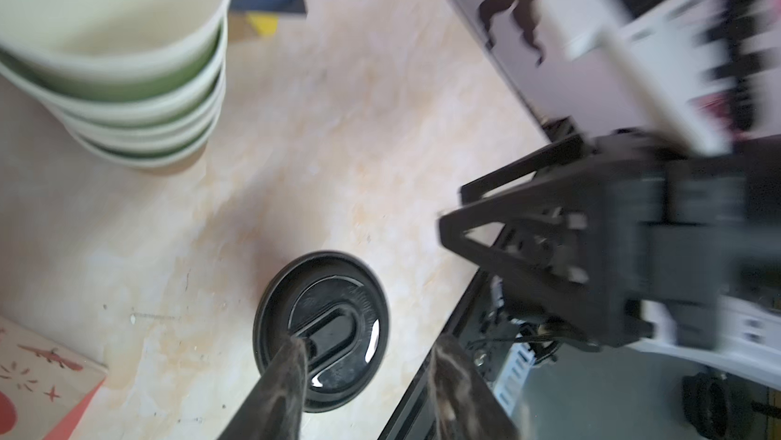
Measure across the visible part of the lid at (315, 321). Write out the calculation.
True size: about 8.4 cm
Endpoints: (270, 283), (375, 371)
Size in pixels = sqrt((375 - 270)^2 + (371 - 283)^2) = 137 px
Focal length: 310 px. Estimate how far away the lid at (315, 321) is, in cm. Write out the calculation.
Distance from the camera = focal length * true size / size in pixels = 310 * 8.4 / 137 = 19.0 cm
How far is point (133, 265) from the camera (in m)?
0.252
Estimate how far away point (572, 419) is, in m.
0.413
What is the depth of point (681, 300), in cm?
11.2
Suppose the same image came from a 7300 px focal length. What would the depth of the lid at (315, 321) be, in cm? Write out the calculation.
Distance from the camera = focal length * true size / size in pixels = 7300 * 8.4 / 137 = 447.6 cm
